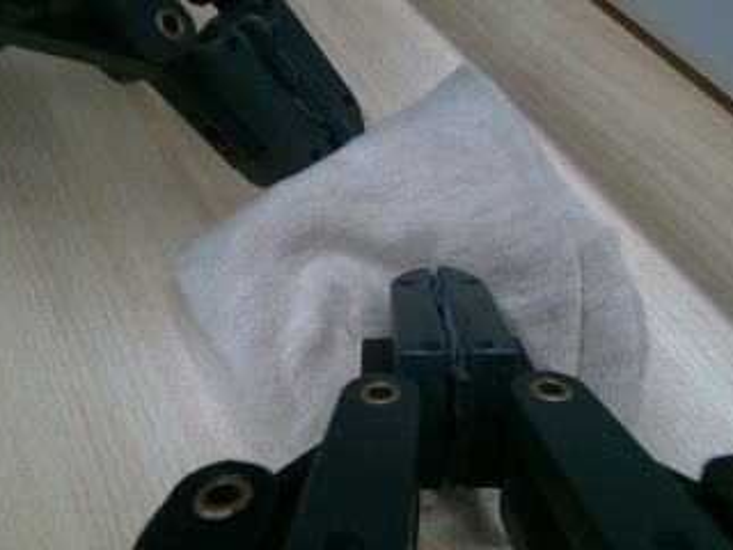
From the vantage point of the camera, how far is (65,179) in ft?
0.499

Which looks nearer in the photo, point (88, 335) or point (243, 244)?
point (243, 244)

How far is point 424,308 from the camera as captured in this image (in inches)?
3.04

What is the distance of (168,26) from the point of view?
0.089m

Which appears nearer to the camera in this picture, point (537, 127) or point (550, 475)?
point (550, 475)

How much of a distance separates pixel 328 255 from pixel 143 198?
0.258 feet

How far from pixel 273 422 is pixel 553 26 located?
141 mm

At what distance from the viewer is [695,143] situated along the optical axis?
0.130 meters

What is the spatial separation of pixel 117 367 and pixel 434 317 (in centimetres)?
9.1

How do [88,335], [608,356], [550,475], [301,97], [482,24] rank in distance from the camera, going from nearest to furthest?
[550,475], [608,356], [301,97], [88,335], [482,24]

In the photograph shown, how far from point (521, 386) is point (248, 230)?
57 millimetres

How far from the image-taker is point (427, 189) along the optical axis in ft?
0.295

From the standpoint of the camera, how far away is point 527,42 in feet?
0.491

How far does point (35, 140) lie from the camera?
16.0 cm

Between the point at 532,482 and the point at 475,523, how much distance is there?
0.117 feet

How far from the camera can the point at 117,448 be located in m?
0.119

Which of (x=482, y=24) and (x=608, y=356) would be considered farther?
(x=482, y=24)

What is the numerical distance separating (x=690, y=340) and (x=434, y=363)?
0.080 metres

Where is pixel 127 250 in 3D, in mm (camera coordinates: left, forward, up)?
(66, 140, 7)

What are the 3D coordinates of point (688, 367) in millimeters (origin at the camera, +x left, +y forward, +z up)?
(-73, 109, -21)

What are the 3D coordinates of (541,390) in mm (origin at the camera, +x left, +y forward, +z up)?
(-23, 64, -15)

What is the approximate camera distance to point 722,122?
13.1cm

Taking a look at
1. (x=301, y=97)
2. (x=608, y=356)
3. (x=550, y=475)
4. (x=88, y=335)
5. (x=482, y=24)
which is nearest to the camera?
(x=550, y=475)
